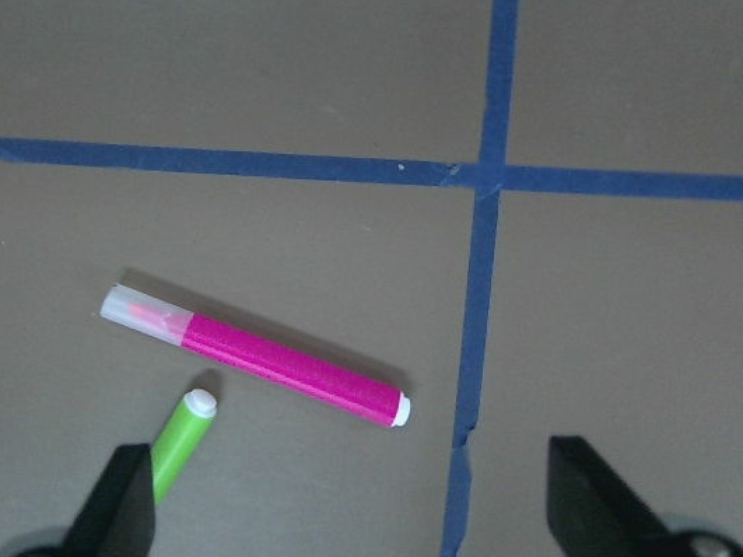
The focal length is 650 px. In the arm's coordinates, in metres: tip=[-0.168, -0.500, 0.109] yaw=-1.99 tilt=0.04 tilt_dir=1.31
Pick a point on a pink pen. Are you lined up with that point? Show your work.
Pink pen: pixel (371, 399)
Spot straight below the gripper: (339, 335)
Offset right in the image: about 0.012 m
Offset up in the image: about -0.023 m
Image right, in the arm's axes = (cos(yaw), sin(yaw)) = (cos(-1.99), sin(-1.99)) = (-0.407, -0.913)
Image up, in the arm's axes = (-sin(yaw), cos(yaw)) = (0.913, -0.407)
Move = offset right * image right + offset up * image up = 0.012 * (-0.407, -0.913) + (-0.023) * (0.913, -0.407) = (-0.026, -0.002) m
New position = tip + move = (-0.168, -0.500) + (-0.026, -0.002) = (-0.194, -0.502) m
Length of the move = sqrt((-0.026)^2 + (-0.002)^2) = 0.026 m
Lined up (within 0.02 m)? 0.026 >= 0.02, so no
